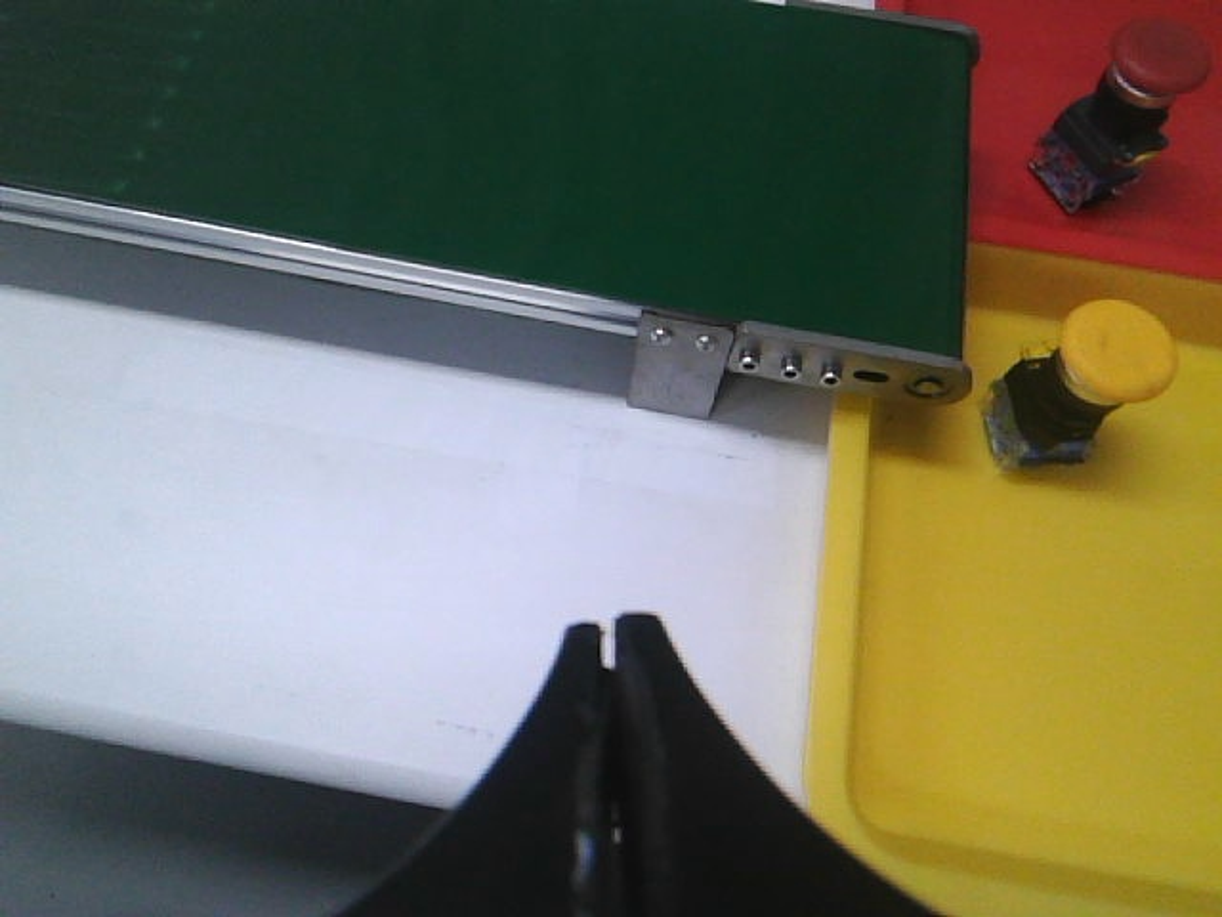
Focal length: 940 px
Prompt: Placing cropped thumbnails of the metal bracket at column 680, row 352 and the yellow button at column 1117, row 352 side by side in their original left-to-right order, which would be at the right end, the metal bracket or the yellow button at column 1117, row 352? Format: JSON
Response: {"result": "the yellow button"}

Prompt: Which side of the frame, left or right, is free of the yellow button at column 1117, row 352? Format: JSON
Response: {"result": "left"}

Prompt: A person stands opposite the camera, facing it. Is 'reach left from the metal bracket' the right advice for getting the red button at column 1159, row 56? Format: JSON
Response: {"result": "yes"}

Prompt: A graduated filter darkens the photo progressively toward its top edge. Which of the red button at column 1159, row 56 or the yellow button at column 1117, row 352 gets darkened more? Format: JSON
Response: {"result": "the red button"}

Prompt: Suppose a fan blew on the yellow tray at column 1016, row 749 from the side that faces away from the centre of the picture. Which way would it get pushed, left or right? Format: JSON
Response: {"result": "left"}

